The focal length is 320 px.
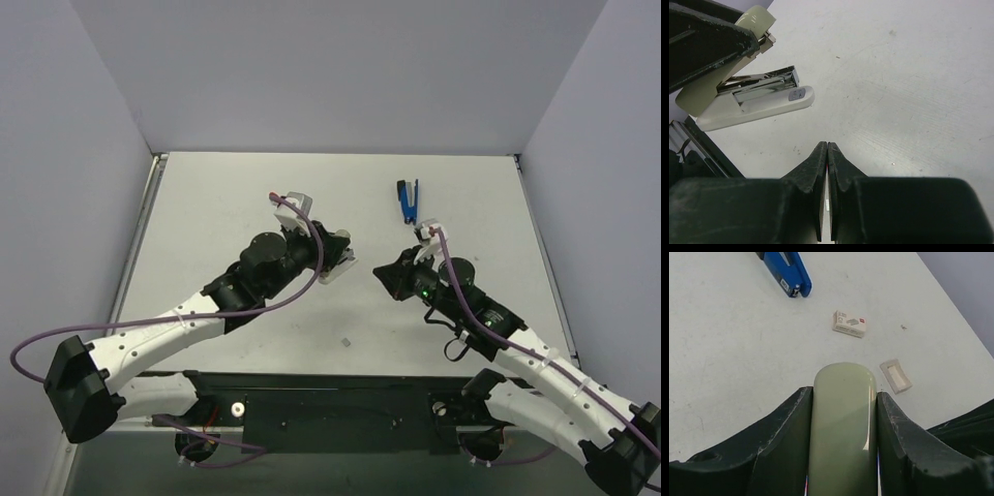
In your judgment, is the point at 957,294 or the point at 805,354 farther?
the point at 957,294

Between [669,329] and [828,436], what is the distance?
357 millimetres

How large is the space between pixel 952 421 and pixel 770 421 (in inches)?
6.07

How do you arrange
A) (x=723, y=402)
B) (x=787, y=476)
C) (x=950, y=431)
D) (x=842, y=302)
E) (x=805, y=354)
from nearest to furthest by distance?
(x=787, y=476)
(x=950, y=431)
(x=723, y=402)
(x=805, y=354)
(x=842, y=302)

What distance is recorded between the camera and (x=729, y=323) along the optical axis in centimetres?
45.0

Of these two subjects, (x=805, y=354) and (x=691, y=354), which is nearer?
(x=691, y=354)

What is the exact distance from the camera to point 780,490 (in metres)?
0.091

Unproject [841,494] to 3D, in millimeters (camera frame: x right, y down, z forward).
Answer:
(4, 46, 123)

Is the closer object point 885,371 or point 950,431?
point 950,431

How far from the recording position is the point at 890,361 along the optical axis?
52.8 cm

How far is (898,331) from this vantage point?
1.885 ft

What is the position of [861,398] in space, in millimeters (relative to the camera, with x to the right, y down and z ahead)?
(12, 10, 135)

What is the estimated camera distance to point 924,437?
0.089 m

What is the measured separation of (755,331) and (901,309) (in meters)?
0.289

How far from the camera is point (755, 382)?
1.400 feet

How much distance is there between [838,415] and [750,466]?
0.224 ft

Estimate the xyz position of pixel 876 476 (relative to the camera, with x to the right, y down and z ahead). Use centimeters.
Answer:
(1.8, 4.1, 12.8)

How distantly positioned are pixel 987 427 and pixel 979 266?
22.47 inches

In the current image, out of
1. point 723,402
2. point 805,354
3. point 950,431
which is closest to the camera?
point 950,431

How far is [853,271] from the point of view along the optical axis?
1.968 ft

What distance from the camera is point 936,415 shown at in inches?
20.49

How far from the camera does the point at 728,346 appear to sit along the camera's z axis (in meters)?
0.434

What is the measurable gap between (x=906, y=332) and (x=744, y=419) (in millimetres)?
328
